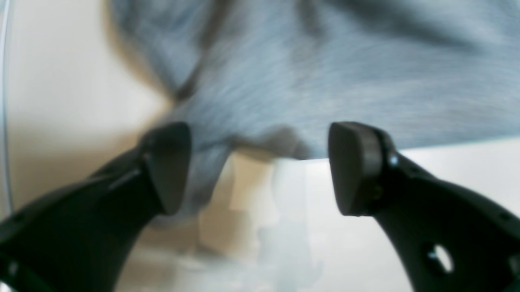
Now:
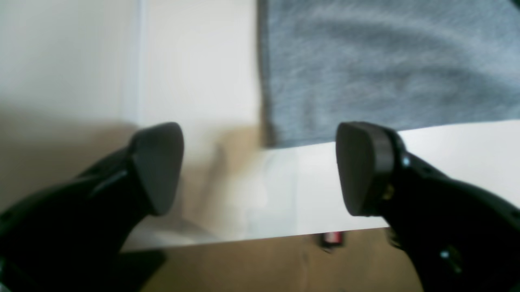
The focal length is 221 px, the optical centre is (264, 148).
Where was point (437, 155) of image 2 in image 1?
[358, 240]
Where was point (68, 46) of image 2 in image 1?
out of view
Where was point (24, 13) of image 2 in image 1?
out of view
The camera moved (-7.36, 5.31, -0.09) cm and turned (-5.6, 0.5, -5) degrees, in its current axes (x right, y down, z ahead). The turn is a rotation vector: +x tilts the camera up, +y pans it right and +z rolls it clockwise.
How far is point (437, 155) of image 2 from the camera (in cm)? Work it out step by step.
Match in image 1: (358, 240)
Lens distortion: small
Corrected for the turn = (358, 240) rotated by (5.6, -0.5, 5) degrees = (345, 223)
Shift in x = 345 − 437 = -92 px
Pixels from centre = 345 − 264 = 81 px
Depth = (focal length × move right − pixels from centre × move ahead) / shift = (221 × (-7.36) − 81 × (-0.09)) / (-92) = (-1626.56 − (-7.29)) / (-92) = -1619.27 / (-92) = 17.6 cm
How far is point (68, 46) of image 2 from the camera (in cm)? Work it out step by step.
Match in image 1: out of view, so can't triangulate
Depth by eye ≈ 15.1 cm
